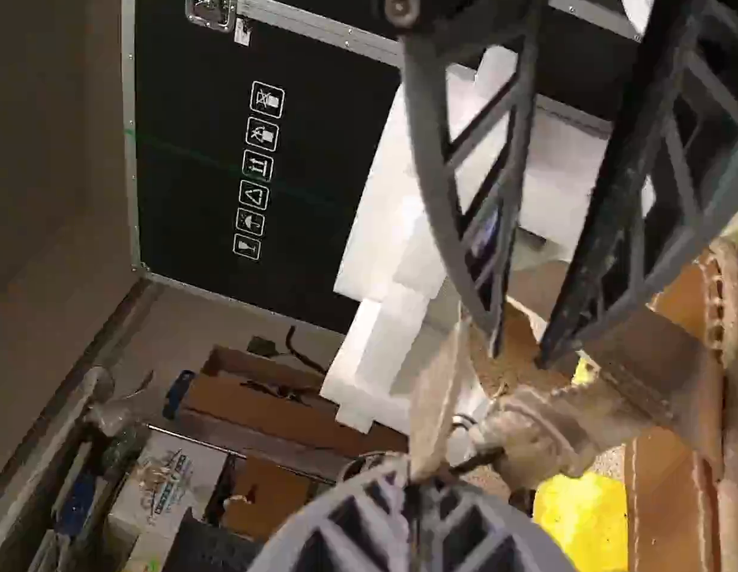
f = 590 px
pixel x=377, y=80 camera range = 1.18 m
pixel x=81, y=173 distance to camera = 3.63 m
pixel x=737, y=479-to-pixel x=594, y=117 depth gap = 0.95 m
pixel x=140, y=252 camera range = 1.66 m
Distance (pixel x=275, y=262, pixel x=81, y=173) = 2.65 m
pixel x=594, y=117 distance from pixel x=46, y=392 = 2.72 m
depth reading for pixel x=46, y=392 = 2.76 m
